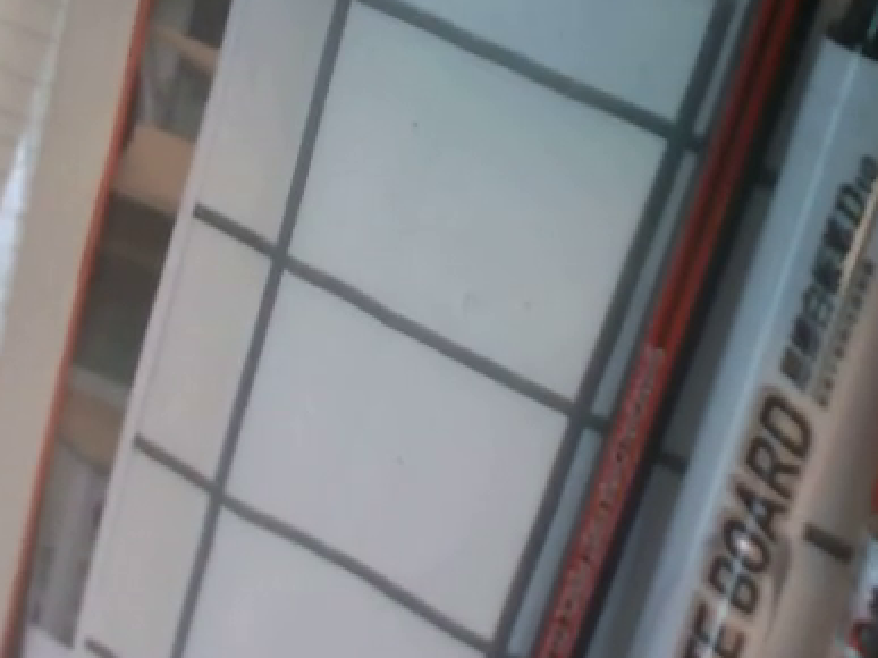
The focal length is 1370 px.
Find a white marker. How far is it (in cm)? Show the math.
Position in the image: (876, 105)
Opposite edges: (728, 344), (849, 382)
Apparent size = sqrt((849 - 728)^2 + (382 - 344)^2) = 127 px
True size ≈ 1.4 cm
Depth = focal length * true size / apparent size = 1370 * 1.4 / 127 = 15.1 cm
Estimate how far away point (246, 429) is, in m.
0.20
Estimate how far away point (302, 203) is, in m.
0.19
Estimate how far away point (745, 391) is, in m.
0.16
